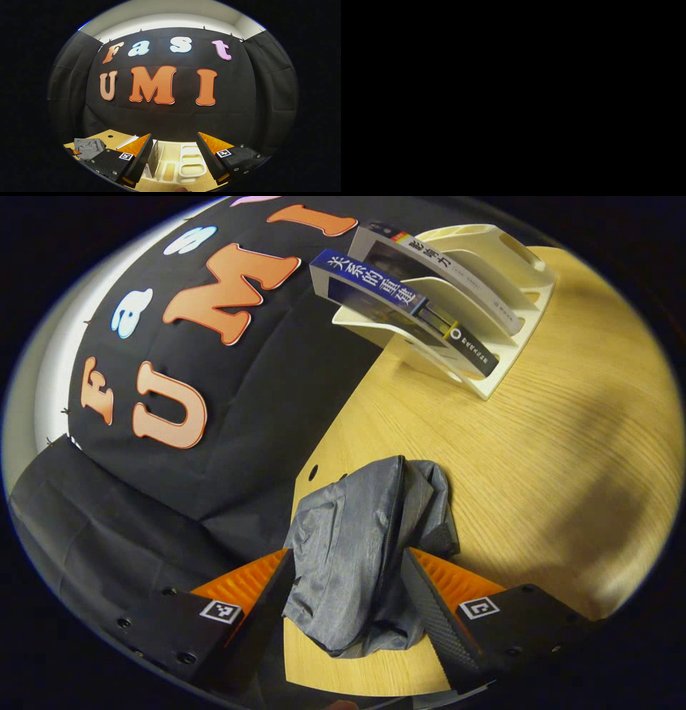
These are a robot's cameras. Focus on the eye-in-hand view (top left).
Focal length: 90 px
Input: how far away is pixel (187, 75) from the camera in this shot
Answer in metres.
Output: I'd estimate 0.581 m.
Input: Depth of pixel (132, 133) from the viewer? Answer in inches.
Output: Around 27.8 in.
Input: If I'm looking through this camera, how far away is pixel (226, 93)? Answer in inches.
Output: The depth is 22.4 in.
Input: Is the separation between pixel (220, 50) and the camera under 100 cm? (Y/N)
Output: Y.
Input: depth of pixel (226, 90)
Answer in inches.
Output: 22.3 in or so.
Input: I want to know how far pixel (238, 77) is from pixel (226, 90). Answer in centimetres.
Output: Estimated: 20.4 cm.
